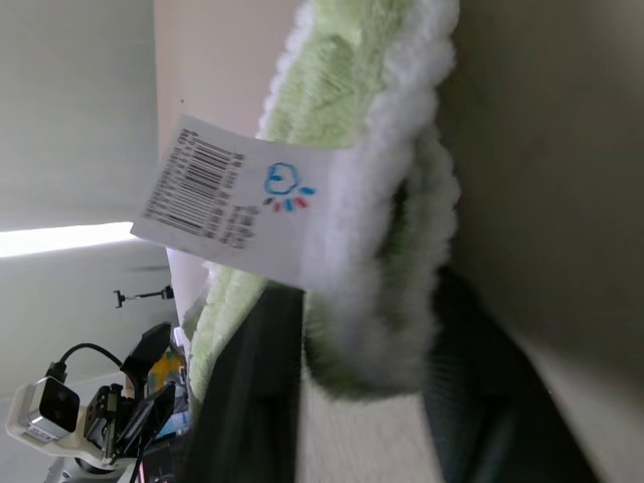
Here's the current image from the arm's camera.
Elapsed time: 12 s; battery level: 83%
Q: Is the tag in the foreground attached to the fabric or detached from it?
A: The tag is attached to the fabric.
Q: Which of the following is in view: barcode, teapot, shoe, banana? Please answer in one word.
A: Barcode
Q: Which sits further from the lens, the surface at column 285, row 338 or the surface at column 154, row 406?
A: surface at column 154, row 406
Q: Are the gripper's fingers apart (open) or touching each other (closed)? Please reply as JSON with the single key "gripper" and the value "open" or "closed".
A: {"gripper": "open"}
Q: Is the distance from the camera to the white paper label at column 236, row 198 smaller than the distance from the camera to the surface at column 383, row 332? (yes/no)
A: No.
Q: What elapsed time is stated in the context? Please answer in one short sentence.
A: The stated elapsed time is 12 s.
